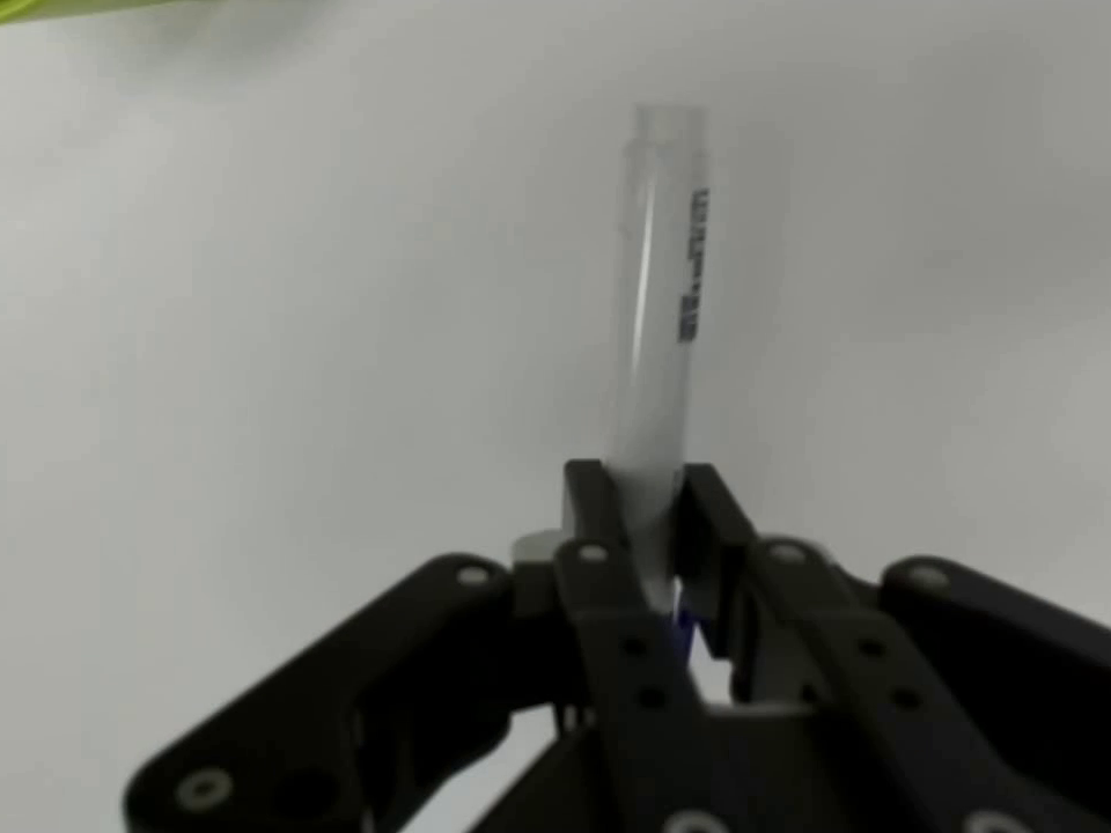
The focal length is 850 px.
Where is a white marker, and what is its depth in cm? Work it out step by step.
Pixel: (660, 258)
Edges: (617, 354), (689, 360)
Size in pixels = sqrt((689 - 617)**2 + (360 - 354)**2) = 72 px
True size ~ 1.4 cm
Distance = focal length * true size / size in pixels = 850 * 1.4 / 72 = 16.5 cm
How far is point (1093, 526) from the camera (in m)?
0.304
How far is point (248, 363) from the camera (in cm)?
31.4
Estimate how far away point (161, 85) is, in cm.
26.7
